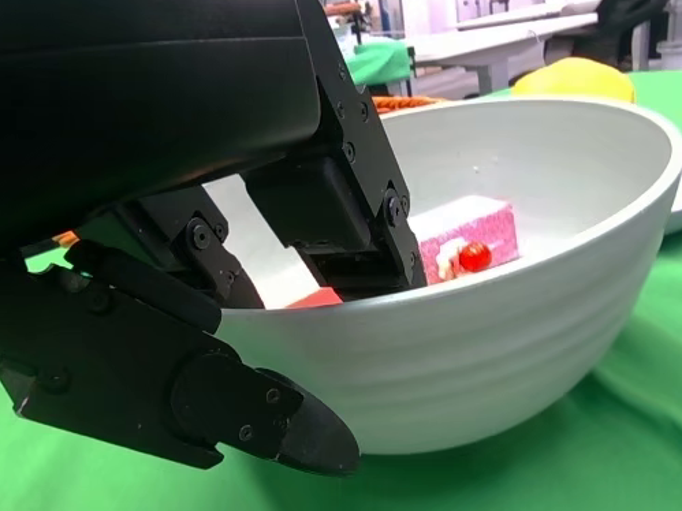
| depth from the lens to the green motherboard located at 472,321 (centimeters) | No green motherboard in this image. |
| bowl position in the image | 500,324 |
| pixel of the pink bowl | Not in this picture. |
